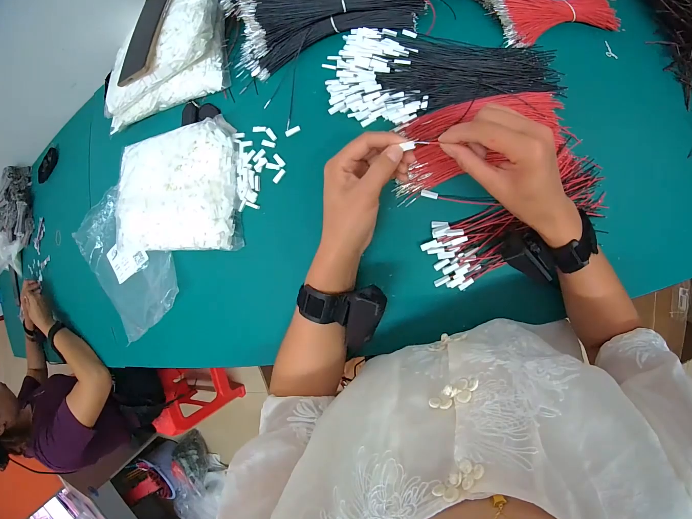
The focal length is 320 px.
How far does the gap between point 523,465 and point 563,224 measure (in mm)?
197

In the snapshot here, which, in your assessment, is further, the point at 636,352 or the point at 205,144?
the point at 205,144

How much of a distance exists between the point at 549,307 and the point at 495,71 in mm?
295

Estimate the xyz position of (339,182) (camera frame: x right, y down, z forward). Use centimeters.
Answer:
(-0.6, -6.9, 28.0)

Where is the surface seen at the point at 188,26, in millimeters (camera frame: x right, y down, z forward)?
(-215, -297, 285)

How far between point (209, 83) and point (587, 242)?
498 mm

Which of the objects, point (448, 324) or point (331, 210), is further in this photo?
point (448, 324)

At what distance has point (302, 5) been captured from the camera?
28.8 centimetres

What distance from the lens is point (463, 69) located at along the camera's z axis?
0.309 meters

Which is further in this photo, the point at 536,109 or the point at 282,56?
the point at 282,56

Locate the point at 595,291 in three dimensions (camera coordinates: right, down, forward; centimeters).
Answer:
(25.7, 3.4, 25.2)

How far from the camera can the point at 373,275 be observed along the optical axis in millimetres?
381

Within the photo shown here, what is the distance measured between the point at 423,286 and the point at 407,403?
15.4 cm

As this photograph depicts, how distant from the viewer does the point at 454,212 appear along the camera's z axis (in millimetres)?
341

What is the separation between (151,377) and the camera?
2.641ft

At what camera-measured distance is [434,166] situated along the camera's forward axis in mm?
332

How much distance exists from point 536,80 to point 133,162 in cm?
56.3

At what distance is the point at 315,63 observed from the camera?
1.158 feet

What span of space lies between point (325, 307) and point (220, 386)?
108.6cm

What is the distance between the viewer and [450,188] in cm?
33.8

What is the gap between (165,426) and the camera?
33.63 inches
